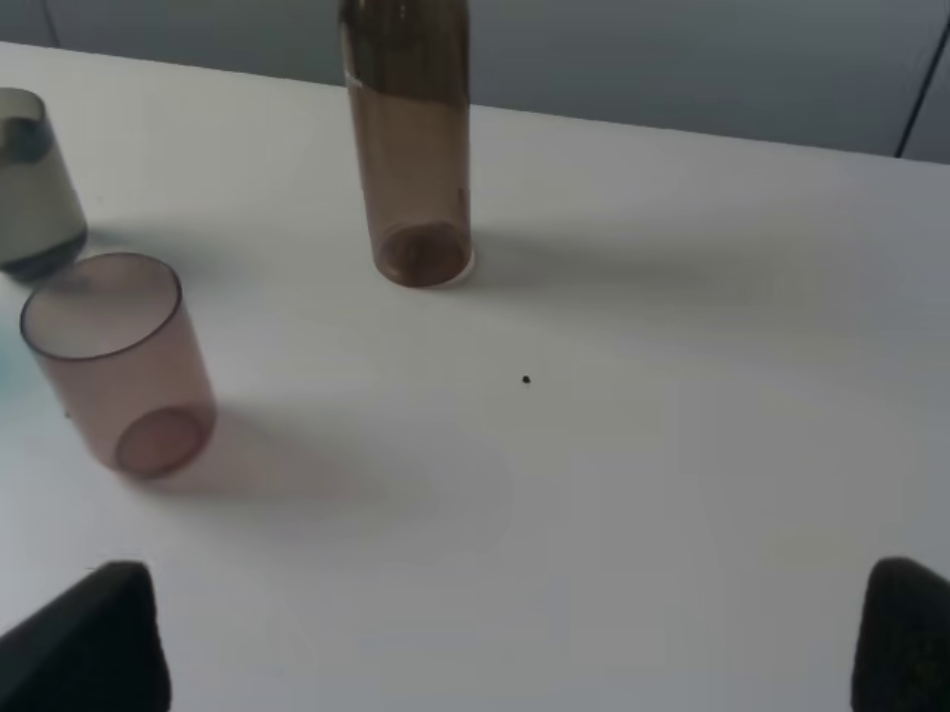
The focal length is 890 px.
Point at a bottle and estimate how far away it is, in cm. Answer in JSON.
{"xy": [411, 141], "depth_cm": 48.3}
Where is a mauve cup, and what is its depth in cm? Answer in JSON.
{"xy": [119, 359], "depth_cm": 39.5}
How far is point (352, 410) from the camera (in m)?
0.476
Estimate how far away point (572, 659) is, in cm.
37.6
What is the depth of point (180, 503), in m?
0.440
